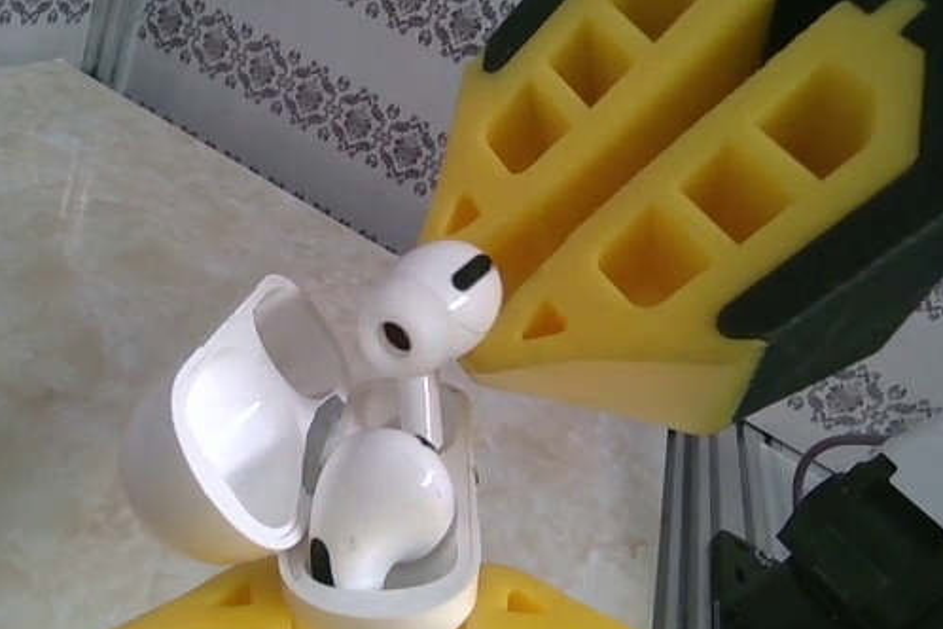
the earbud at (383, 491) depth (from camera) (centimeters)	7.8
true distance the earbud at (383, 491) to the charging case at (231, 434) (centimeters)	1.9
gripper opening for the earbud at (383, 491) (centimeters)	1.5
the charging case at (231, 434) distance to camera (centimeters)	8.4
